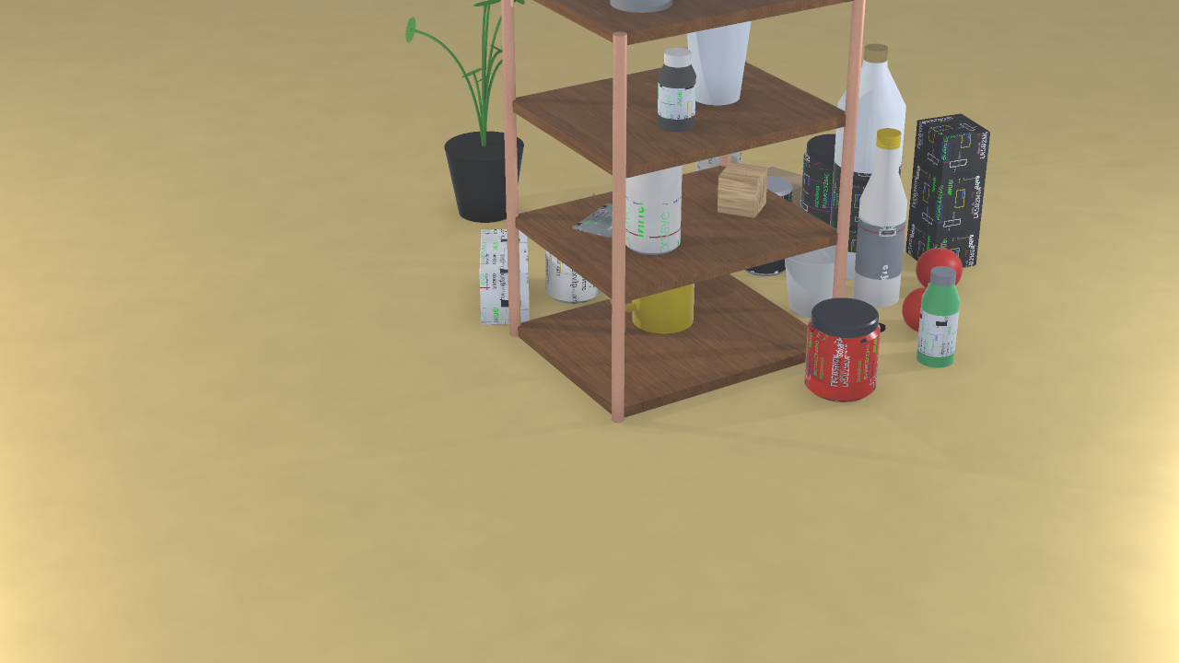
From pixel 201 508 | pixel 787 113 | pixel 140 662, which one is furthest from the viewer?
pixel 787 113

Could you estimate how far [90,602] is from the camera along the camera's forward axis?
1.790 metres

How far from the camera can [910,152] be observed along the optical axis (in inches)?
111.26

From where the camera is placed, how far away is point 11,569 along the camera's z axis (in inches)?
72.45

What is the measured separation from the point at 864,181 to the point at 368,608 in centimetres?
93.9

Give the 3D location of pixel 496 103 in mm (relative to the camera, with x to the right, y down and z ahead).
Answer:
(-156, -380, 3019)

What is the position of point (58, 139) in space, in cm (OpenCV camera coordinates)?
(-84.4, -30.5, 288.0)

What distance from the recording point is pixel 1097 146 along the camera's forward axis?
2.845 m

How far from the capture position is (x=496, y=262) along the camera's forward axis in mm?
2304

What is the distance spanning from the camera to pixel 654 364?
2.192 m

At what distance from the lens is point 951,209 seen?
2.408 m

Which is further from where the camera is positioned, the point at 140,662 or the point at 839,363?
the point at 839,363

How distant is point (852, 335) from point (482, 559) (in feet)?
1.737

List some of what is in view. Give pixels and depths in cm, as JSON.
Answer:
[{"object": "box", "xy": [499, 278], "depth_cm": 228.3}]

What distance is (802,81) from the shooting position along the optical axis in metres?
3.112

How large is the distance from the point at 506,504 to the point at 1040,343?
2.456ft

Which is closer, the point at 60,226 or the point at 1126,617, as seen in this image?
the point at 1126,617

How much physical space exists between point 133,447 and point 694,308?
72.2cm
